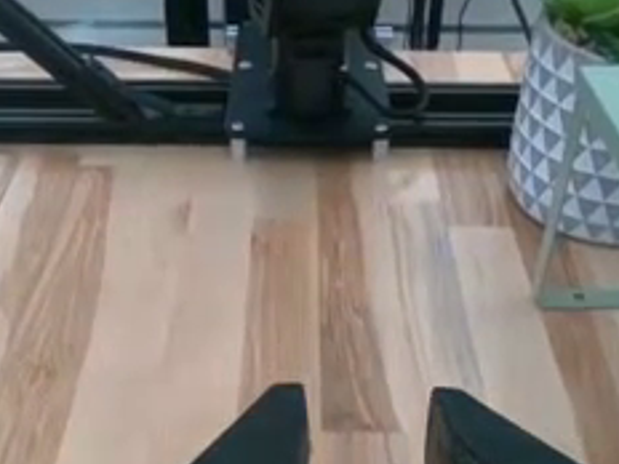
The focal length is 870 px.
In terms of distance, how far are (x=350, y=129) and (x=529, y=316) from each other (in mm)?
208

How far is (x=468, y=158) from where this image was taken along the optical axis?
0.661 metres

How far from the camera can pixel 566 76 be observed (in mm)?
528

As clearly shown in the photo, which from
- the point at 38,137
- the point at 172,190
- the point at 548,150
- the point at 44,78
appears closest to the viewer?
the point at 548,150

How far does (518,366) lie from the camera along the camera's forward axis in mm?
479

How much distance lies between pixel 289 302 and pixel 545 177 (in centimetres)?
18.9

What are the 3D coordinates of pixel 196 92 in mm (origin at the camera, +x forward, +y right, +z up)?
(690, -90, 110)

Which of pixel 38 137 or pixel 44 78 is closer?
pixel 38 137

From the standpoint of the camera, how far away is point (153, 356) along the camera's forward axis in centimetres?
47.7

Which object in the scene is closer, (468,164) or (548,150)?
(548,150)

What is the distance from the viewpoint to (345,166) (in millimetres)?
646

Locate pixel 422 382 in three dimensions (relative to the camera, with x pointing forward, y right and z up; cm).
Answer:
(46.6, 6.1, -8.2)

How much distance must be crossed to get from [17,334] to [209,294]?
0.113 m

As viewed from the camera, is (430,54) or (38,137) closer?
(38,137)

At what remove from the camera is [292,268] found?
545 millimetres

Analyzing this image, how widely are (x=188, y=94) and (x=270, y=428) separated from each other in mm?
620

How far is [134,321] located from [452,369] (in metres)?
0.183

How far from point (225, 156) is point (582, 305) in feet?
0.920

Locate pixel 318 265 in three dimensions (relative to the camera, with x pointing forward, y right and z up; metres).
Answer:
(0.548, 0.006, -0.022)

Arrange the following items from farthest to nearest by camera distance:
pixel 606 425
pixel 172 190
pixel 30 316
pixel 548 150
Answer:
pixel 172 190
pixel 548 150
pixel 30 316
pixel 606 425

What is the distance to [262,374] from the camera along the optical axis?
46.8 centimetres

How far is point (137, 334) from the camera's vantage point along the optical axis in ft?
1.612

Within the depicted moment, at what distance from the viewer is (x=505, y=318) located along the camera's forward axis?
1.680 ft
